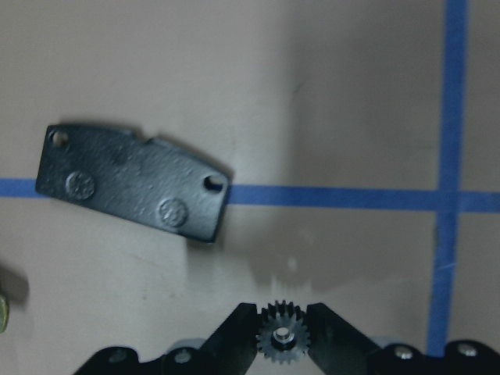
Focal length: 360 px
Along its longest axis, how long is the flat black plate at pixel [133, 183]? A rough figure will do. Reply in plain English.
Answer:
It measures roughly 90 mm.
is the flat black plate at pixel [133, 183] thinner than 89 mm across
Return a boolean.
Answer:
True
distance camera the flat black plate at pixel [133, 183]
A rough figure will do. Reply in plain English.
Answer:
About 168 mm from the camera.
